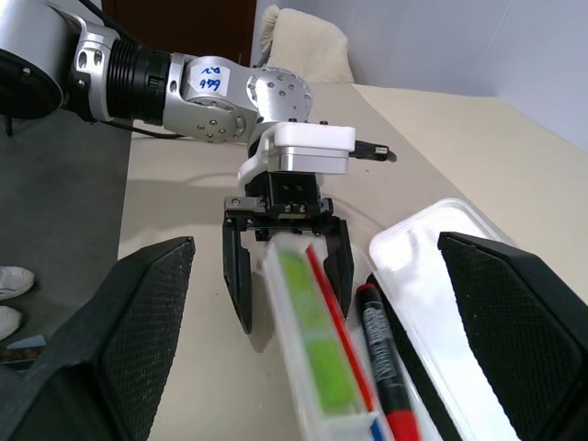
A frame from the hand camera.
[request] Distance from camera: which is greater, point column 301, row 348 or point column 427, row 361?
[reply] Checking point column 301, row 348 against point column 427, row 361, the farther from the camera turns out to be point column 427, row 361.
[request] Depth reading at point column 359, row 212?
[reply] The estimated depth of point column 359, row 212 from the camera is 377mm.
[request] Please report the distance between the lens and point column 158, row 352.
[reply] Looking through the camera, point column 158, row 352 is about 74mm away.
[request] Compute the depth of point column 263, row 288 in camera coordinates.
[reply] Point column 263, row 288 sits 282mm from the camera.
[request] Length of the straight line joining point column 445, row 177 and point column 359, row 212?
[reply] The Euclidean distance from point column 445, row 177 to point column 359, row 212 measures 172mm.
[request] distance camera point column 445, row 177
[reply] Seen from the camera, point column 445, row 177 lies at a depth of 474mm.
